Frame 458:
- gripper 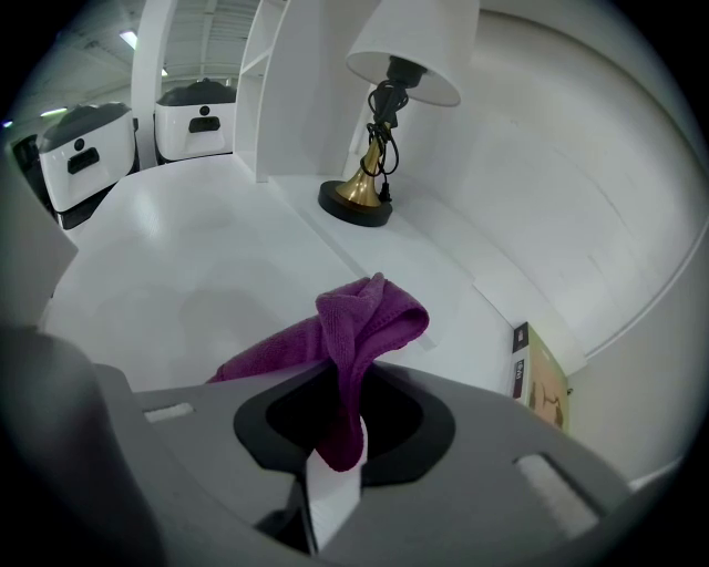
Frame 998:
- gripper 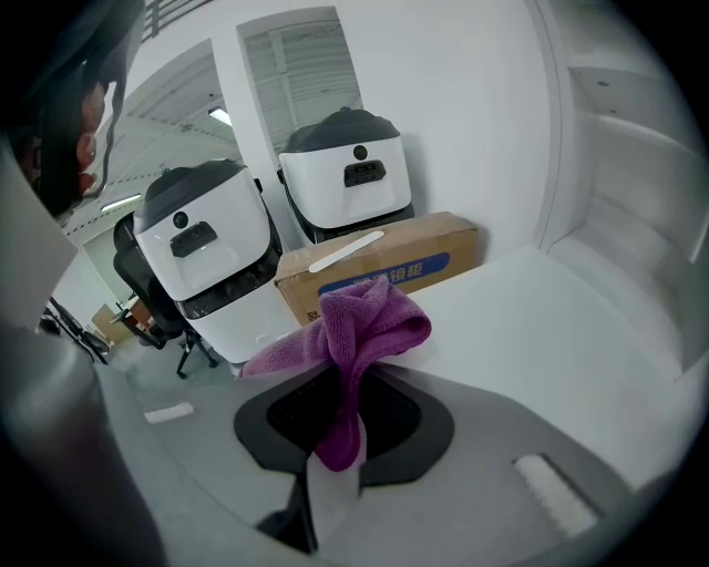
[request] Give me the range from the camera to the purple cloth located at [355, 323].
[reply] 9.9 cm
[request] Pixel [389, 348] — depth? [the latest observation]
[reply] 9.9 cm
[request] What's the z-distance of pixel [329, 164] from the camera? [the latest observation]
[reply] 50.7 cm
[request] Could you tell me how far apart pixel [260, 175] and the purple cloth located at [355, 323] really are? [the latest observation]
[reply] 135.9 cm
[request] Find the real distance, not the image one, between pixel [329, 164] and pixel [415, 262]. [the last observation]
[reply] 43.3 cm
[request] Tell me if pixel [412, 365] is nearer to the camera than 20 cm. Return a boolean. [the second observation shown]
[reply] True
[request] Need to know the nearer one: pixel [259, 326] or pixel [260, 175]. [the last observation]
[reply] Pixel [259, 326]
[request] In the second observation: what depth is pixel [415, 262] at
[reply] 43.9 cm
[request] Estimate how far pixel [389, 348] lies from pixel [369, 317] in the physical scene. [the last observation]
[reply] 2.3 cm
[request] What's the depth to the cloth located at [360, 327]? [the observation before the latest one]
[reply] 9.9 cm
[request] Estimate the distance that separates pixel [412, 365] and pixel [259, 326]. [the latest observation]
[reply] 72.0 cm
